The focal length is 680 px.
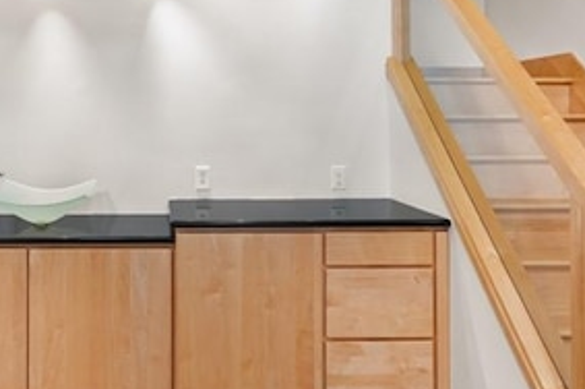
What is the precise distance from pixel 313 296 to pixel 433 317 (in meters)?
0.55

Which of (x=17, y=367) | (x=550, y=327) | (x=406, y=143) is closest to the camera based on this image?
(x=550, y=327)

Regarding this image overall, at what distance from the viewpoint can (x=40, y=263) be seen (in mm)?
3065

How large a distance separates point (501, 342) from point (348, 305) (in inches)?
28.1

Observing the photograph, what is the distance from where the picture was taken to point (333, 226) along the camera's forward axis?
3.22 meters

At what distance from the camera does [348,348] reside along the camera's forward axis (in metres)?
3.28

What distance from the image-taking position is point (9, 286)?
10.0ft

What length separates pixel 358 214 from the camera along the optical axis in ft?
11.2

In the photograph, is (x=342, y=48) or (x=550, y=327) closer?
(x=550, y=327)

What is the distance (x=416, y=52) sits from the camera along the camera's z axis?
3.73 metres

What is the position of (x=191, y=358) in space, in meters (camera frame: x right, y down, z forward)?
(-0.47, 0.74, 3.19)

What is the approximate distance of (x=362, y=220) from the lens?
3242mm

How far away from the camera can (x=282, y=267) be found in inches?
126

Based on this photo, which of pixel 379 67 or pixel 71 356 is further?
pixel 379 67

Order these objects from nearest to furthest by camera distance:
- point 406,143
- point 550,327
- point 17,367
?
point 550,327, point 17,367, point 406,143

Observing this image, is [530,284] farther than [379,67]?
No

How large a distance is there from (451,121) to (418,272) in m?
0.70

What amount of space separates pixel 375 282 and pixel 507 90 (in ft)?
3.72

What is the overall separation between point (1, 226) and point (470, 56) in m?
2.44

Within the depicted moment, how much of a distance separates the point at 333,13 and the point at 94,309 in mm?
2024

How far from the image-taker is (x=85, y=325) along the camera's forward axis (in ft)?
10.3

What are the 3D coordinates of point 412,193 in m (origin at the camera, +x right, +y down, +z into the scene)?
(0.60, -0.02, 3.65)

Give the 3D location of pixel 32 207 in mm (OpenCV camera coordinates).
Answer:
(-1298, 71, 3297)
